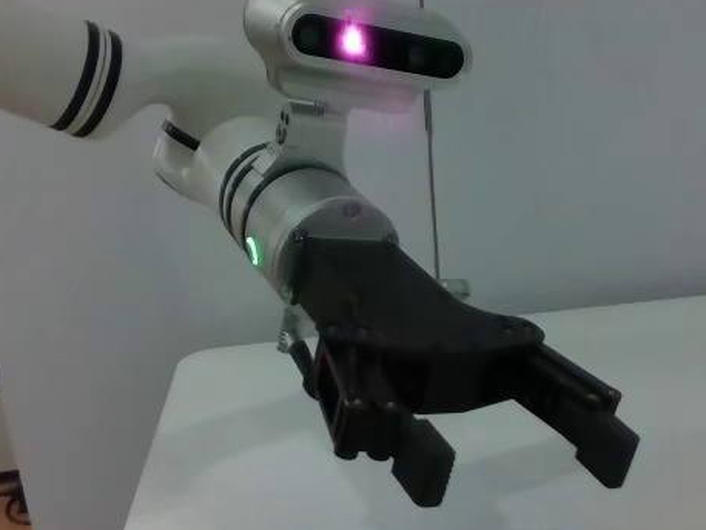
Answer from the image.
### How far away from the viewer does the spot at pixel 512,305 sit? Report lengths in centimetres. Just the number.
79.2

### Could you estimate how far the spot at pixel 608,97 is from the camera? Report lengths in centimetres. Just the number.
74.4

### The spot at pixel 682,484 vs the spot at pixel 614,19: is the first one nearer the camera? True or false?
True

### What's the range from the camera to the spot at pixel 507,56? Report lengths in centimetres. Just the number.
72.8

### What's the distance from my viewpoint to the spot at pixel 477,245? Report lengths in centimetres. Just the number.
77.3

